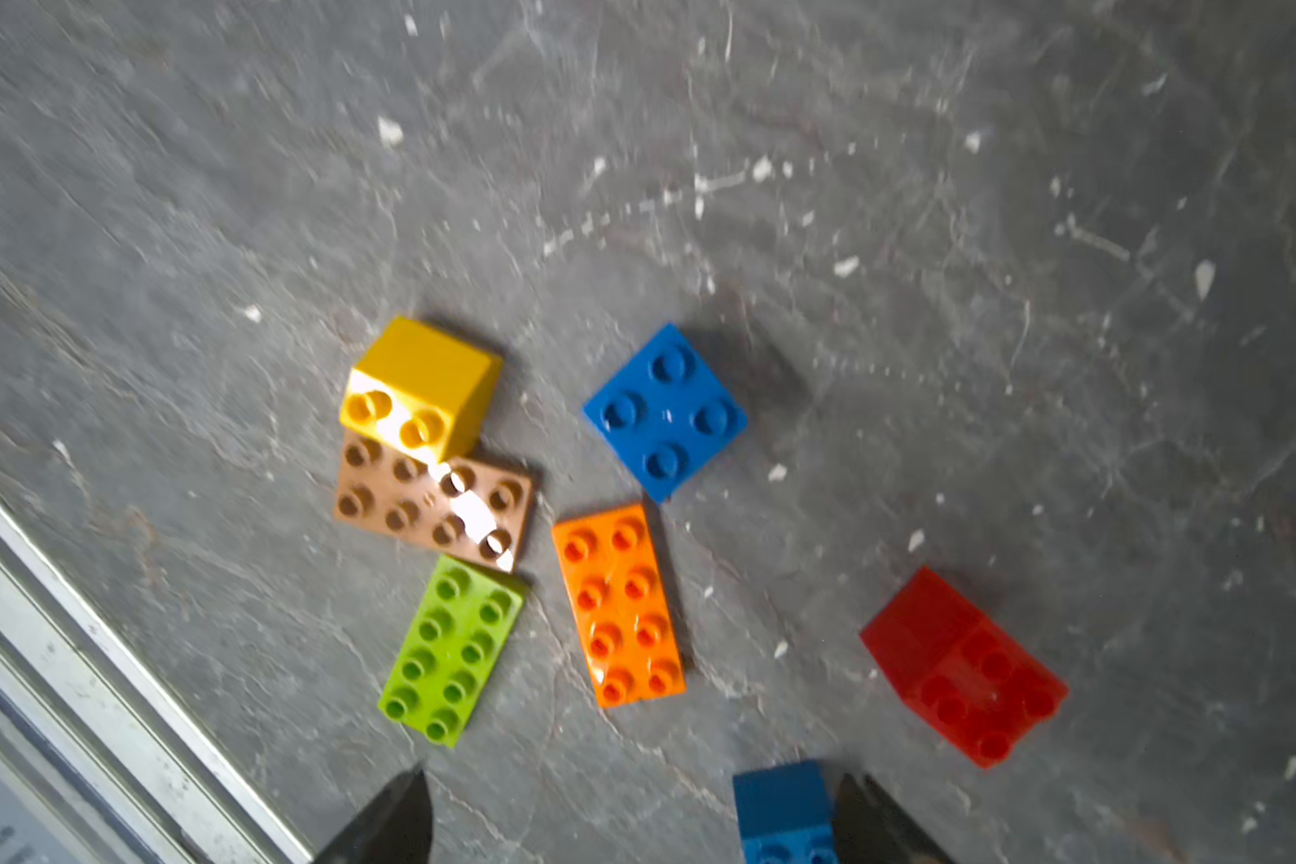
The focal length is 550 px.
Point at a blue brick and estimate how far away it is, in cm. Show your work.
Location: (666, 416)
Opposite edges: (623, 367), (707, 461)
Size in pixels = √((707 − 623)² + (461 − 367)²) = 126 px
Real size ≈ 3.1 cm
Depth = focal length × real size / size in pixels = 550 × 3.1 / 126 = 13.5 cm
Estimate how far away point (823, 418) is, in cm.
17.6
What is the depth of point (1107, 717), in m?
0.190
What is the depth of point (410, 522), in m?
0.182
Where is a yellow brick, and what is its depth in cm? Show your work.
Location: (422, 382)
Opposite edges: (395, 448), (445, 335)
Size in pixels = √((445 − 395)² + (448 − 335)²) = 124 px
Real size ≈ 3.6 cm
Depth = focal length × real size / size in pixels = 550 × 3.6 / 124 = 16.0 cm
